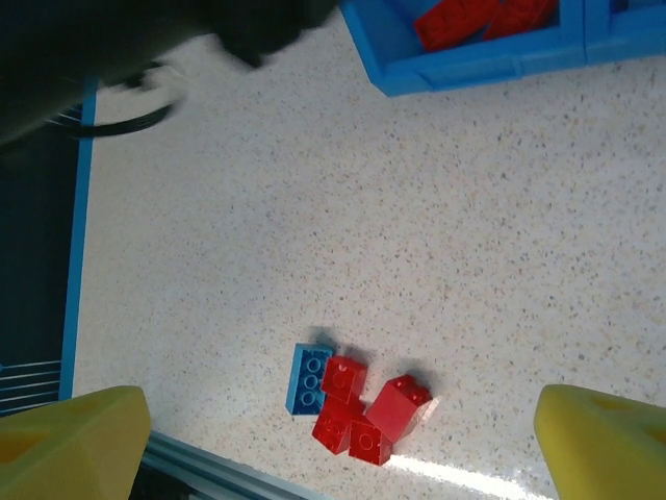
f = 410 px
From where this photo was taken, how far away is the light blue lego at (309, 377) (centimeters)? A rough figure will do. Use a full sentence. The depth of the light blue lego at (309, 377) is 39 cm.
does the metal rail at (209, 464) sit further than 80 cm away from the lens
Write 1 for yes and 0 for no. 0
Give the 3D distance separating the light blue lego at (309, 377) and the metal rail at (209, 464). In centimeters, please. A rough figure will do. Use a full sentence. Between the light blue lego at (309, 377) and the metal rail at (209, 464), the distance is 21 cm.
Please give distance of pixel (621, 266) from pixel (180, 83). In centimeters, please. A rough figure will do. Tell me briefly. Pixel (621, 266) and pixel (180, 83) sit about 59 cm from each other.
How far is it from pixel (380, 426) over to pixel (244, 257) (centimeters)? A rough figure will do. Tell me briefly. The distance of pixel (380, 426) from pixel (244, 257) is about 25 cm.
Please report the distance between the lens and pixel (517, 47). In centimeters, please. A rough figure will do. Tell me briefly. The camera is separated from pixel (517, 47) by 27 cm.
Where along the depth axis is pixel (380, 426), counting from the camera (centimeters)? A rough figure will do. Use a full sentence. Relative to the camera, pixel (380, 426) sits at a depth of 33 cm.
